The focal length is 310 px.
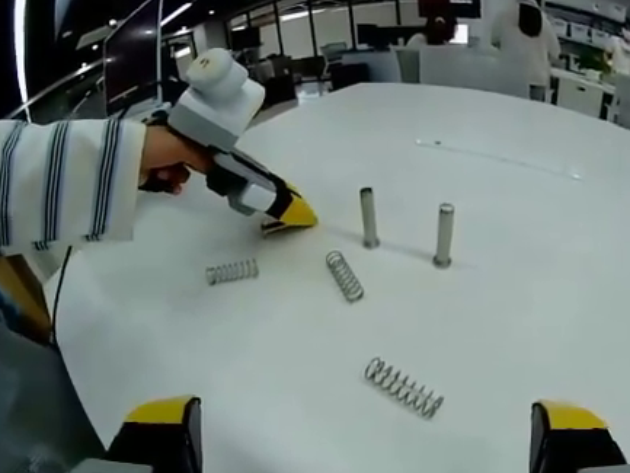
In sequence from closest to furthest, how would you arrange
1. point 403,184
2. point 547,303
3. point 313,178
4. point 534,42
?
point 547,303 → point 403,184 → point 313,178 → point 534,42

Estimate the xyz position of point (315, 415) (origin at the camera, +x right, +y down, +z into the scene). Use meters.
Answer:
(-0.003, 0.110, 0.169)

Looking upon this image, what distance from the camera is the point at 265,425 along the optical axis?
169 mm

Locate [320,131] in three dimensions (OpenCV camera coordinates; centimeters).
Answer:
(0.7, -22.0, 62.3)

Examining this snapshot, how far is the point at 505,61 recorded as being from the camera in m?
0.909

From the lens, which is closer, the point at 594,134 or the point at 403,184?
the point at 403,184

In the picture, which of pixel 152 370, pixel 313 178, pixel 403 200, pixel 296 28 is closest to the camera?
pixel 152 370

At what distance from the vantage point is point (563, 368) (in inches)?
5.72

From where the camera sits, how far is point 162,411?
8.6 cm

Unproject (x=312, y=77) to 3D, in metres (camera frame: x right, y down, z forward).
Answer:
(-0.135, -2.809, 4.958)

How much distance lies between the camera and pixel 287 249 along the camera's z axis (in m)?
0.312

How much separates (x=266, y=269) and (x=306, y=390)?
134 millimetres

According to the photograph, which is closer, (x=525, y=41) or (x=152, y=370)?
(x=152, y=370)

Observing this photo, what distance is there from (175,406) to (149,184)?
22.1cm

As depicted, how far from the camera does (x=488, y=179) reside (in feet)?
1.184

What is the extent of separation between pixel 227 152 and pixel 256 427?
211 millimetres

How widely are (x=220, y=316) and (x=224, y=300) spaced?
19 millimetres

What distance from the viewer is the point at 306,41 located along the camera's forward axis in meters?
4.841

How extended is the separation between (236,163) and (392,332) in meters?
0.189

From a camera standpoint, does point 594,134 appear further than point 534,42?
No

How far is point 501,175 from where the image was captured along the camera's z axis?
1.201 feet

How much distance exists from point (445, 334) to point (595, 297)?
0.494 ft

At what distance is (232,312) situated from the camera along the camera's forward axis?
0.843 ft
